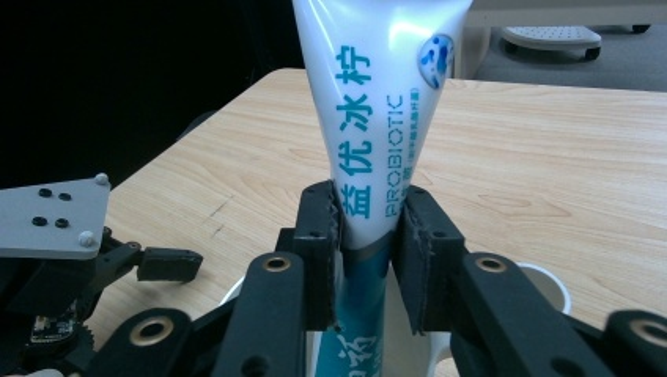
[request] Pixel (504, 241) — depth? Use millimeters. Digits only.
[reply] 232
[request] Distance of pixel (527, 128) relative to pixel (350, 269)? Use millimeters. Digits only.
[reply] 296
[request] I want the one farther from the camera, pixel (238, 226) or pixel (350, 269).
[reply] pixel (238, 226)
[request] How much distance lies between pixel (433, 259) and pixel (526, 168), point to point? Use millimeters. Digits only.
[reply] 248
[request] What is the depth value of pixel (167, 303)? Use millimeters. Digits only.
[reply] 245
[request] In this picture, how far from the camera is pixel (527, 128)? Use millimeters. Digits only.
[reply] 317
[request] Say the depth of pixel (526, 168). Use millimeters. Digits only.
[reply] 279
